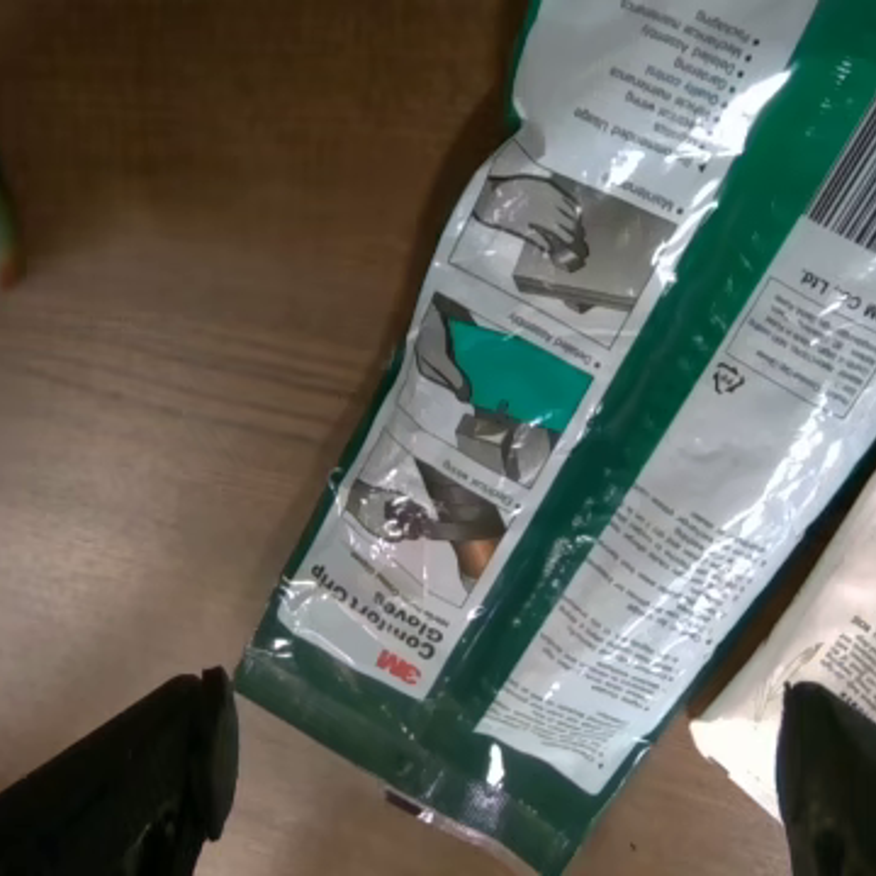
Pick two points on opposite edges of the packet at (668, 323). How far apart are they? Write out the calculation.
True span ~ 12.5 cm
Opposite edges: (476, 175), (852, 465)
Span in pixels = sqrt((852 - 476)**2 + (465 - 175)**2) = 475 px
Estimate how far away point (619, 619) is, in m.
0.239
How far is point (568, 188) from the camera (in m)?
0.201
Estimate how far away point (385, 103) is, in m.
0.233
